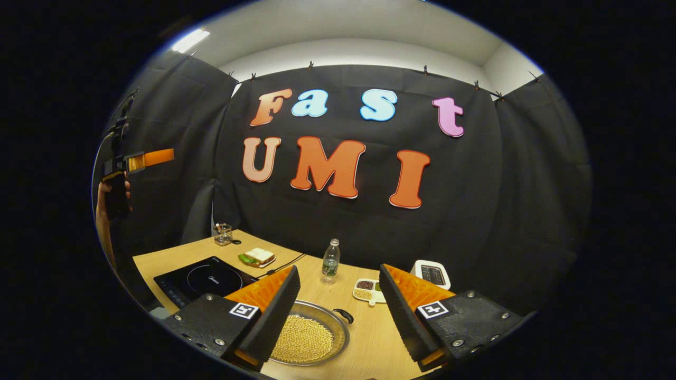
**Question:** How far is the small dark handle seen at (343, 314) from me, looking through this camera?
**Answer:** About 368 mm

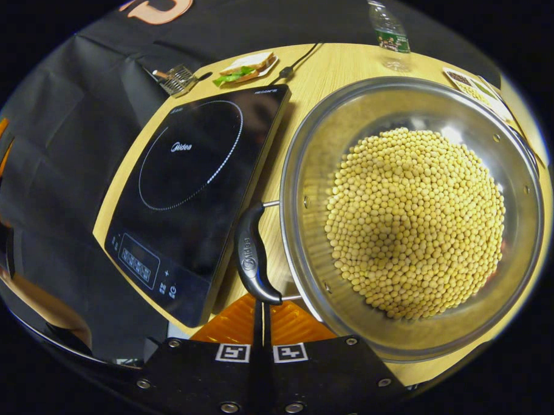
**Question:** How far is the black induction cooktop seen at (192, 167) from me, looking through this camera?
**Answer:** About 203 mm

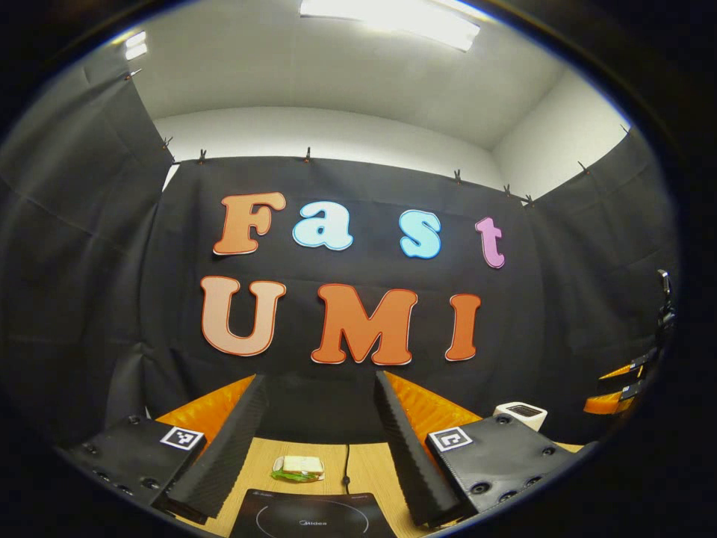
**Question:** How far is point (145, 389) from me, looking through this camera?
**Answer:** About 481 mm

